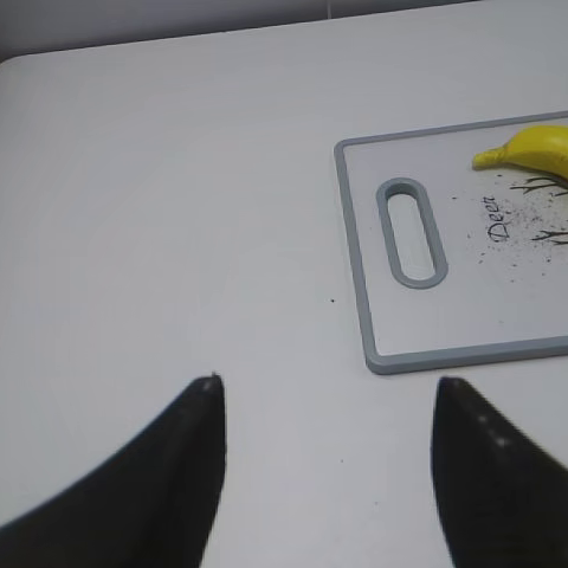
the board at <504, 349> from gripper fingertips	27.7 cm.
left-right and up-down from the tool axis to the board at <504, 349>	Right: 11.5 cm, down: 10.7 cm.
